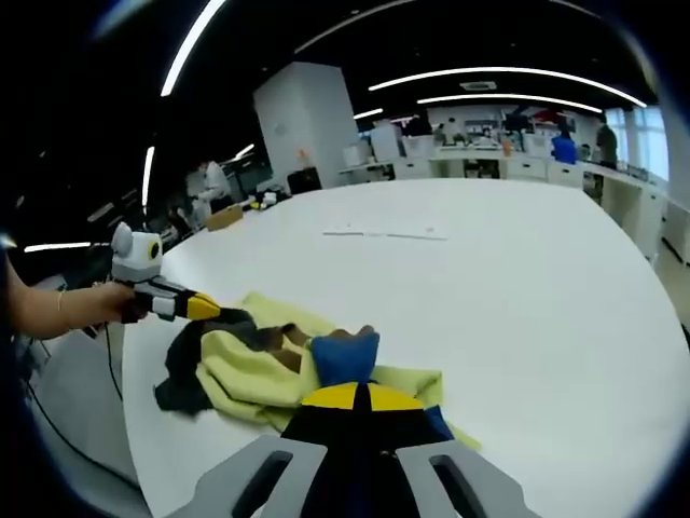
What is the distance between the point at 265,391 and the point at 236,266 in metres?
0.443

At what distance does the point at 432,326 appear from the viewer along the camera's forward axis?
217mm

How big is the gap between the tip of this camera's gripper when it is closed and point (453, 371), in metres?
0.084

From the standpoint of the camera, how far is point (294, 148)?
2.679 meters

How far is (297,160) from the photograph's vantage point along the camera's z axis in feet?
9.050

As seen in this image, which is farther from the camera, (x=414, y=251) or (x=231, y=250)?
(x=231, y=250)

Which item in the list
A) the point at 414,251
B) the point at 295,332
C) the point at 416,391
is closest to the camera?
the point at 416,391

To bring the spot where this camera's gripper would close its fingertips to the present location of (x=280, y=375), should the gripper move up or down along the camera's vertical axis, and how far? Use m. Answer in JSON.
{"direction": "down", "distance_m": 0.029}

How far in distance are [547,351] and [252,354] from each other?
276mm

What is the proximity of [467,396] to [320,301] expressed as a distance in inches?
8.48

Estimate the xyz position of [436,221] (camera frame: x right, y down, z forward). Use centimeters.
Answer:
(16.7, -11.5, 45.0)

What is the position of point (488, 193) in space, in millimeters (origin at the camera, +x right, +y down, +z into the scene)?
(389, -244, 559)

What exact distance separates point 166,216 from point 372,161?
4585mm

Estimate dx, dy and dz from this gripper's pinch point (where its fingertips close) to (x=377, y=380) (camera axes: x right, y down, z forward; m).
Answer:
(0.005, 0.022, 0.031)

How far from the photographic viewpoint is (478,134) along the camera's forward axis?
3916 millimetres

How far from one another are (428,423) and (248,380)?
168mm

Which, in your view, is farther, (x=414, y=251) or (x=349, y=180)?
(x=349, y=180)

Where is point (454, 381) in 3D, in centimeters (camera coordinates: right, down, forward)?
(7.9, 8.5, 15.9)

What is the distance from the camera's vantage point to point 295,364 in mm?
187

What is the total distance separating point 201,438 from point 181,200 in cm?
566.9

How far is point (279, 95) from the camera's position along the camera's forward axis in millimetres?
2307

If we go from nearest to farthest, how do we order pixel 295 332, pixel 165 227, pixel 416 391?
pixel 416 391 → pixel 295 332 → pixel 165 227

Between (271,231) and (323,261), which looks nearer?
(323,261)

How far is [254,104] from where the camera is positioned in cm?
257.9

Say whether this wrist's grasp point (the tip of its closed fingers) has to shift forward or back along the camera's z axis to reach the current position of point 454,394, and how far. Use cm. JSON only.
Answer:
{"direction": "forward", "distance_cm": 2.2}

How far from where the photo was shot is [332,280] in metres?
0.344

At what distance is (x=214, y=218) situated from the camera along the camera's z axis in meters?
1.179
